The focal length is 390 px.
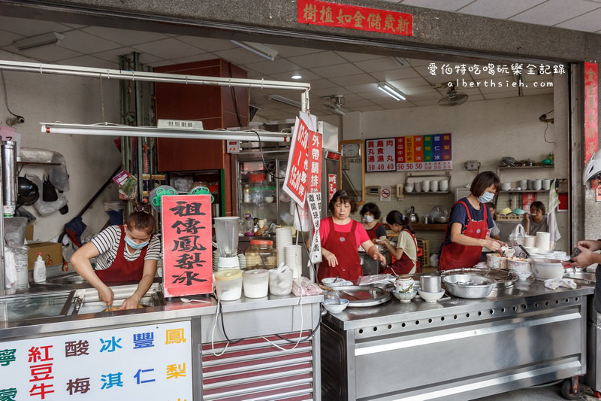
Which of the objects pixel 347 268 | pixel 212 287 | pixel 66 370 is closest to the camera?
pixel 66 370

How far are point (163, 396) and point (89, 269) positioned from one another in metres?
1.03

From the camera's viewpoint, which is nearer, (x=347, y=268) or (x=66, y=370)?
(x=66, y=370)

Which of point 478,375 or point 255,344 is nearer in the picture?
point 255,344

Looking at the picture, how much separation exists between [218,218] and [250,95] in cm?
565

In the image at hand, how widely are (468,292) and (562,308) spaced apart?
2.88ft

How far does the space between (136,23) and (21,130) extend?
305 centimetres

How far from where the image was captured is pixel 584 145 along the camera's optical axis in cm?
430

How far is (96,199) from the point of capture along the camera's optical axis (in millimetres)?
6008

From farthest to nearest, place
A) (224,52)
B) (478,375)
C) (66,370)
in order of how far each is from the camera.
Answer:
(224,52) > (478,375) > (66,370)

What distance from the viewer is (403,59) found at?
552 cm

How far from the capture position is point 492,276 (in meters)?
3.15

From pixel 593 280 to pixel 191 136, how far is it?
11.2 feet

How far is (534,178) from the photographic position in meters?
8.08

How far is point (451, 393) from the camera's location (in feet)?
8.35

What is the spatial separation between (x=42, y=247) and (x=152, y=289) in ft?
8.00

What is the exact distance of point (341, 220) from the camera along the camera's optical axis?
3.70 m

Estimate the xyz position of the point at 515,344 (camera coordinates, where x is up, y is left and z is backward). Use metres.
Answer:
(-1.02, -1.52, -2.74)

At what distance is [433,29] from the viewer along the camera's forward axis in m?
3.82

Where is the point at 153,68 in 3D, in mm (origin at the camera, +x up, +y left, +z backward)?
(1996, 2229, -5898)

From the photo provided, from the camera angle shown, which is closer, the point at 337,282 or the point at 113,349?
the point at 113,349

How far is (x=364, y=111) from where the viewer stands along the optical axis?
955 centimetres

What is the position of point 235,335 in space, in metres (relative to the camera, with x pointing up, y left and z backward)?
(-0.73, 0.35, -2.09)
